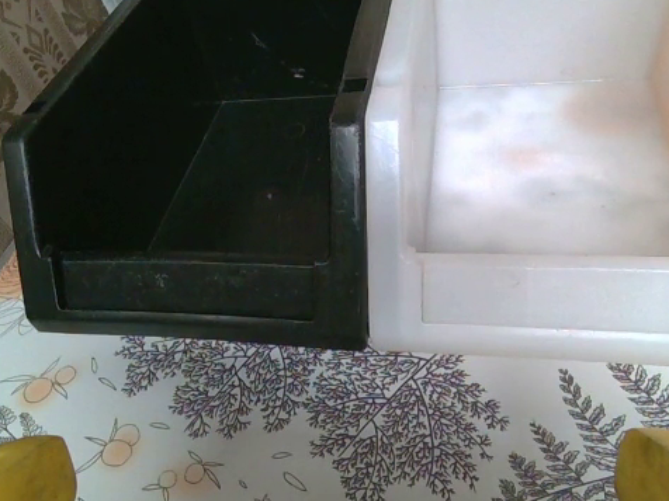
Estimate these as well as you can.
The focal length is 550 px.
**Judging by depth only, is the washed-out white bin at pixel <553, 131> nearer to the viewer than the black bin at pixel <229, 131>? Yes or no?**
yes

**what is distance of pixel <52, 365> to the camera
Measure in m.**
about 0.213 metres

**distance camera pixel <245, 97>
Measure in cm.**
about 30.8 centimetres

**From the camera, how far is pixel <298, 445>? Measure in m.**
about 0.174 metres

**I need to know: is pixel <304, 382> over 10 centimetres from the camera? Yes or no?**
yes

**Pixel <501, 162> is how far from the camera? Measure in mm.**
about 243 millimetres

